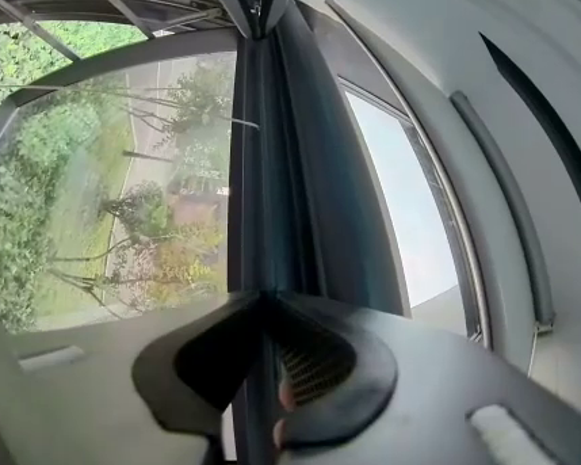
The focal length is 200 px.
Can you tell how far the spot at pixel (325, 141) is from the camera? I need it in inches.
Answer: 5 in
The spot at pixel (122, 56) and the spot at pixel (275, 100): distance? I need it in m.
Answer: 0.45 m
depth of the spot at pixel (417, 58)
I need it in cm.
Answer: 39 cm
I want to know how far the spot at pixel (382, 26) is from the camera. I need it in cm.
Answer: 31 cm
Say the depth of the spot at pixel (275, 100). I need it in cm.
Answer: 15 cm
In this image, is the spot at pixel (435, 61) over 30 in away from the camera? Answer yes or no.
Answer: no
